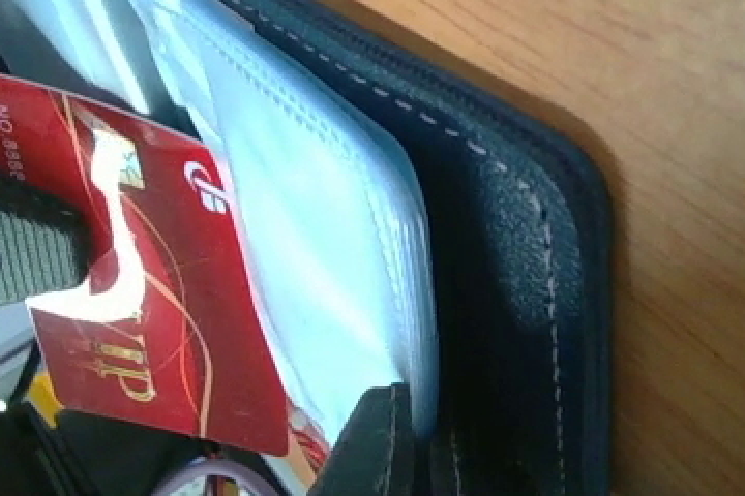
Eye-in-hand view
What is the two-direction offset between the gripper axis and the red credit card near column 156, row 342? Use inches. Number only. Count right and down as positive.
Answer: [-2.1, 1.3]
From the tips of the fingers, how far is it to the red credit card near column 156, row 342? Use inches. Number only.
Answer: 3.2
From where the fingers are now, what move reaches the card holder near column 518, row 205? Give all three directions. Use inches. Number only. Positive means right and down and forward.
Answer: [0.3, -1.6, -0.7]
